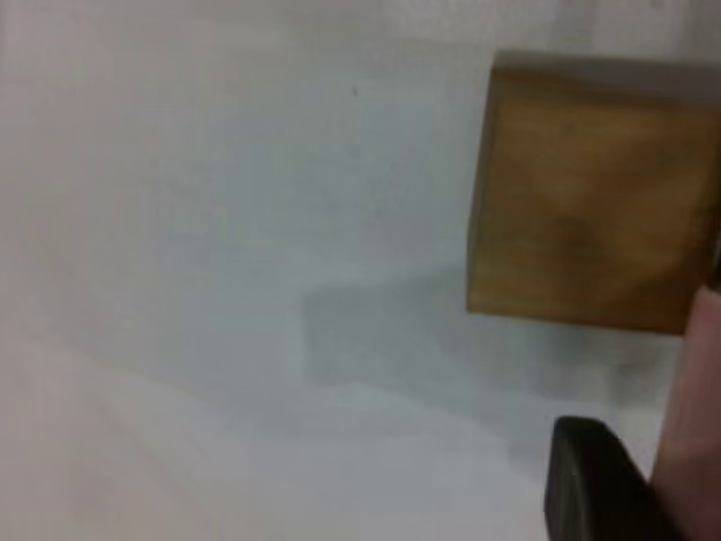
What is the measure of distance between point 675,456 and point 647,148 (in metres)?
0.046

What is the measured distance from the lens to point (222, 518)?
0.177 meters

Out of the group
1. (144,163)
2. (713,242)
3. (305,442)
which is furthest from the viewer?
(305,442)

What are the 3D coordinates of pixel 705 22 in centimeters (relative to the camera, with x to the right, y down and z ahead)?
(5.5, -4.0, 11.4)

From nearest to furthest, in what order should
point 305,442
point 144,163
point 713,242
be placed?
point 713,242
point 144,163
point 305,442

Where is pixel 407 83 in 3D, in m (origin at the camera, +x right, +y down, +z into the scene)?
(0.009, -0.034, 0.127)

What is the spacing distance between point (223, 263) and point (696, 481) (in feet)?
0.312

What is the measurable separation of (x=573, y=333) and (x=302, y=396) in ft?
0.198

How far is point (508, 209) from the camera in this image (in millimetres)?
112

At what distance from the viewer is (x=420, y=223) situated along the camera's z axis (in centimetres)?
13.8

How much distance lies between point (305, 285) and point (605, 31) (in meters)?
0.073

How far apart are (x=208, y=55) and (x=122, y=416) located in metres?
0.089

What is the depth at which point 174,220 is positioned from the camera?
0.145 metres

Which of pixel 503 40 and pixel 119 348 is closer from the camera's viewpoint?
pixel 503 40

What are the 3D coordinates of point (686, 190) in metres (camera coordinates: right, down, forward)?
(0.049, -0.012, 0.107)

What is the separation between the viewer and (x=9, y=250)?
15.5cm

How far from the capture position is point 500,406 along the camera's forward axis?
0.152 m

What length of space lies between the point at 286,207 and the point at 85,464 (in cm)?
8.9

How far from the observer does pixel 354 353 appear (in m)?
0.152

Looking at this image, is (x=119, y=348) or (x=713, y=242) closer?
(x=713, y=242)

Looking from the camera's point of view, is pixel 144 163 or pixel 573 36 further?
pixel 144 163

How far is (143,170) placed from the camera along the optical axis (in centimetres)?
14.2

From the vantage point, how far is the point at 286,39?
0.128 m
